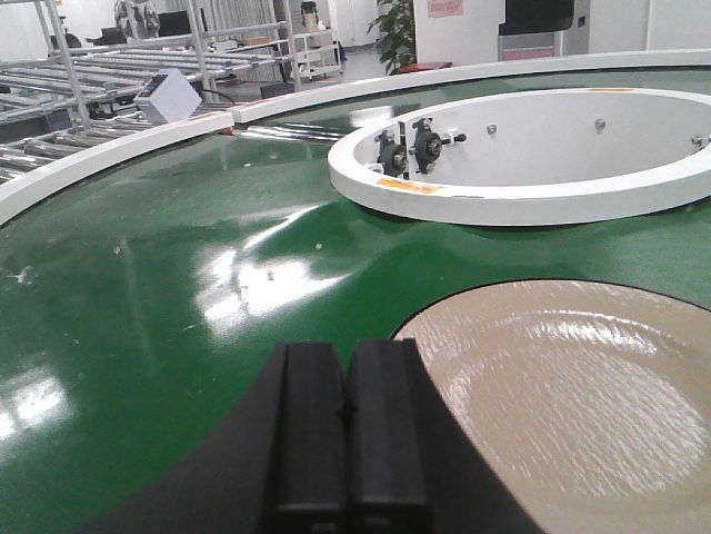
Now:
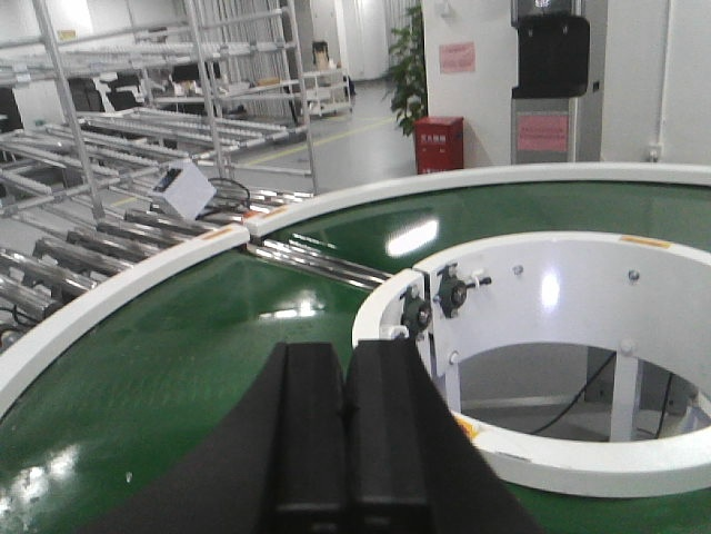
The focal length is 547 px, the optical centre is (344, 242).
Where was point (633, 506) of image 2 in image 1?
[577, 230]
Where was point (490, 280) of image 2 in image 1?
[464, 138]
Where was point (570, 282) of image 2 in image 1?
[541, 138]
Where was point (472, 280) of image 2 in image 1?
[447, 137]
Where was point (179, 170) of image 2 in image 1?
[164, 76]
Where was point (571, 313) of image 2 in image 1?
[542, 170]
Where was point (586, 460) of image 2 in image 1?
[533, 193]
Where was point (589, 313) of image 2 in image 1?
[559, 168]
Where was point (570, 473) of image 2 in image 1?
[519, 204]
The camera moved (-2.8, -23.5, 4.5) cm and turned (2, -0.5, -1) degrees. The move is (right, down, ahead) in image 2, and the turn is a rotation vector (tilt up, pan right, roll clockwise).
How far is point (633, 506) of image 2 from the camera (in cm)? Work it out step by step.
Same point in image 1: (577, 230)
Lens distortion: small
Corrected for the turn = (577, 230) rotated by (-2, 0.5, 1) degrees = (583, 253)
Disparity in y = 253 - 506 = -253 px
Pixels from centre = 253 - 242 = 11 px
Depth = (focal length × move down - pixels from centre × move ahead) / disparity = (547 × (-23.5) - 11 × 4.5) / (-253) = (-12854.5 - 49.5) / (-253) = -12904 / (-253) = 51.0 cm
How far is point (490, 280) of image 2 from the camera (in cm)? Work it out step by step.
Same point in image 1: (464, 138)
Lens distortion: small
Corrected for the turn = (464, 138) rotated by (-2, 0.5, 1) degrees = (470, 160)
Disparity in y = 160 - 280 = -120 px
Pixels from centre = 160 - 242 = -82 px
Depth = (focal length × move down - pixels from centre × move ahead) / disparity = (547 × (-23.5) - (-82) × 4.5) / (-120) = (-12854.5 - (-369)) / (-120) = -12485.5 / (-120) = 104.0 cm
